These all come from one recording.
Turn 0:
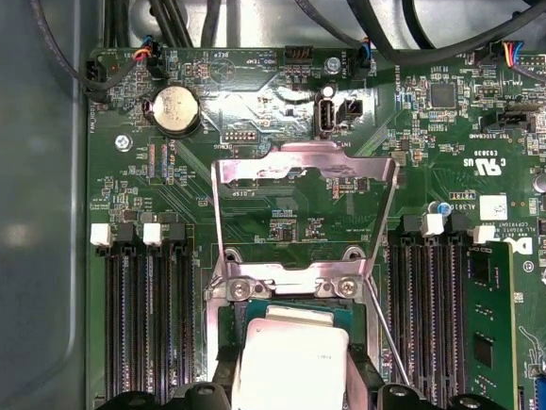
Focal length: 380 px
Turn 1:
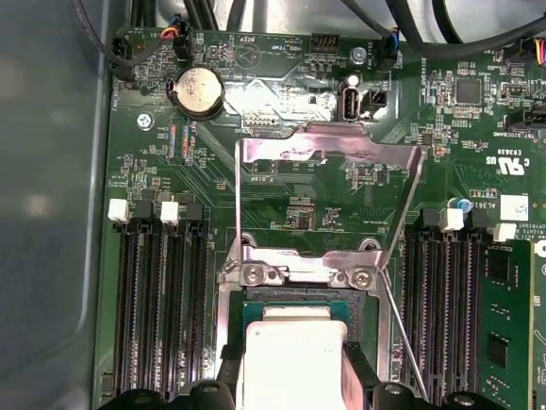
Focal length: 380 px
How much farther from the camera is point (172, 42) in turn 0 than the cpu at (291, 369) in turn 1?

0.030 m

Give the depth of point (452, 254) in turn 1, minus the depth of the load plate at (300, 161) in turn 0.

0.040 m

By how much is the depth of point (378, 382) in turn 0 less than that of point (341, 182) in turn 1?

0.050 m

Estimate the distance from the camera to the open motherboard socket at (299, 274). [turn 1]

0.158 m

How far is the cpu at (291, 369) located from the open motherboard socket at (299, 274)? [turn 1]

0.038 m

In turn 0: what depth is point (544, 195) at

0.175 m

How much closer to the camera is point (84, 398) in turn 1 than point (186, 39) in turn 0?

0.024 m

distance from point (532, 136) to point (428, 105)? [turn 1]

0.051 m

